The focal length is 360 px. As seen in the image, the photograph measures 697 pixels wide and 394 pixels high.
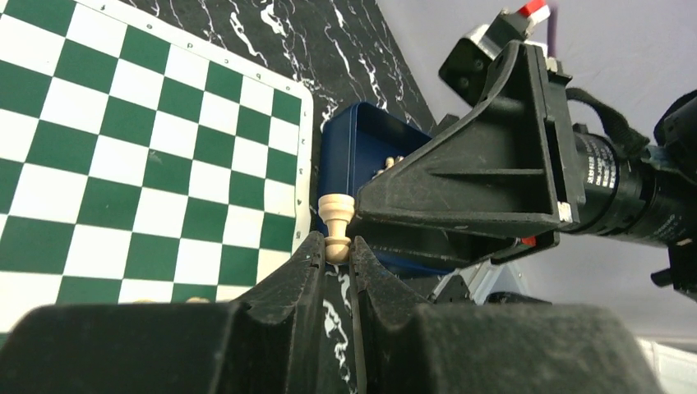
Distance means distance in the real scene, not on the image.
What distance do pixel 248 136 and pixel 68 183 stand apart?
16.0 cm

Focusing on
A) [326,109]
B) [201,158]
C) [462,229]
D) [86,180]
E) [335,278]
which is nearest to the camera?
[462,229]

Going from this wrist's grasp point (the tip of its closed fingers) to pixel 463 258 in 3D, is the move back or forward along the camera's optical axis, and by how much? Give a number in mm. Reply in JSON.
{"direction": "forward", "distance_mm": 49}

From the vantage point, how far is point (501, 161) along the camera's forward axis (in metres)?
0.166

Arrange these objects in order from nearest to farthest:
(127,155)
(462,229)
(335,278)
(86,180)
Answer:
(462,229) < (86,180) < (127,155) < (335,278)

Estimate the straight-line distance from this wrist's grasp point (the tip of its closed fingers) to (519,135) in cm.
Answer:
10.2

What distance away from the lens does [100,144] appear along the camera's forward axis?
0.912 feet

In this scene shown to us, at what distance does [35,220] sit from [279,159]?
0.692ft

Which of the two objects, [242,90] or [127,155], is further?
[242,90]

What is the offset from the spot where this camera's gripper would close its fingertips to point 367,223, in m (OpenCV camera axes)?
(0.016, -0.006, 0.038)

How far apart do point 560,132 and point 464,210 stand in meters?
0.066

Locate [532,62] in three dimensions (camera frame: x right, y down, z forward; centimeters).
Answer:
(9.4, -6.8, 17.3)

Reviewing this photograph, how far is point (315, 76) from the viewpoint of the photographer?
452mm

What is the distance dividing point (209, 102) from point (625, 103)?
20.62 inches

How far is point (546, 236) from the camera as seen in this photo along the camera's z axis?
0.166 m

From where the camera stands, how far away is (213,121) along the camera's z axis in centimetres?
34.6

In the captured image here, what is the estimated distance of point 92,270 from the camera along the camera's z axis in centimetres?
25.7

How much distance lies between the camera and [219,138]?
1.131 feet

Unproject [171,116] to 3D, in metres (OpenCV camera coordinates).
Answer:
(-0.155, -0.076, 0.320)

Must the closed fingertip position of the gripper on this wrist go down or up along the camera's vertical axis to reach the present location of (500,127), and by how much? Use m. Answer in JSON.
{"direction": "up", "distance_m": 0.053}

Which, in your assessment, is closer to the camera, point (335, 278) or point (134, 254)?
point (134, 254)

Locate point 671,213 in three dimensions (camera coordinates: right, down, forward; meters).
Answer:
(0.179, 0.007, 0.191)

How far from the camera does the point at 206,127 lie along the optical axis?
340 millimetres

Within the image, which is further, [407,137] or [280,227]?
[407,137]

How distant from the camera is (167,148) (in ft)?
1.022

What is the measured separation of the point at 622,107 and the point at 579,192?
43.1 centimetres

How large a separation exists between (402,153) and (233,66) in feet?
0.859
